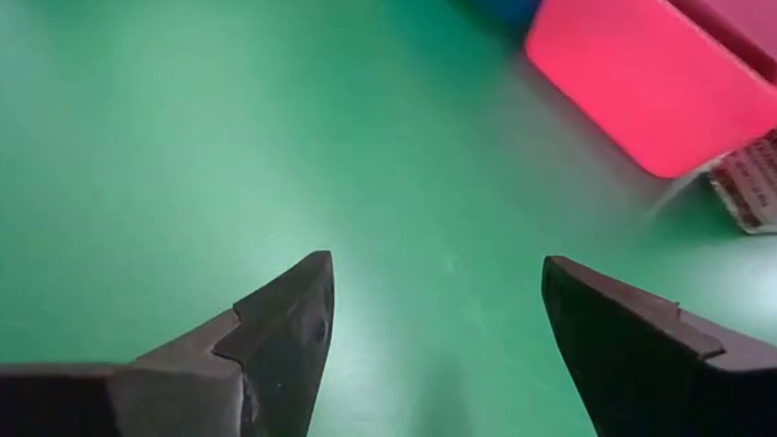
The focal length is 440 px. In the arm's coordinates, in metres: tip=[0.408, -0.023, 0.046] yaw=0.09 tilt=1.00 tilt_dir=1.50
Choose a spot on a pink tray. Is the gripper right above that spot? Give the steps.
Pink tray: at (680, 35)
Spot straight below the gripper: (400, 332)
Offset right in the image: about 0.102 m
Offset up in the image: about 0.110 m
Image right, in the arm's axes = (cos(yaw), sin(yaw)) = (cos(0.09), sin(0.09)) = (0.996, 0.090)
Image up, in the arm's axes = (-sin(yaw), cos(yaw)) = (-0.090, 0.996)
Move = offset right * image right + offset up * image up = 0.102 * (0.996, 0.090) + 0.110 * (-0.090, 0.996) = (0.092, 0.119) m
Target = tip + move = (0.408, -0.023) + (0.092, 0.119) = (0.500, 0.096) m
Distance to move = sqrt(0.092^2 + 0.119^2) = 0.150 m
Lined up (within 0.02 m)? 0.150 >= 0.02, so no
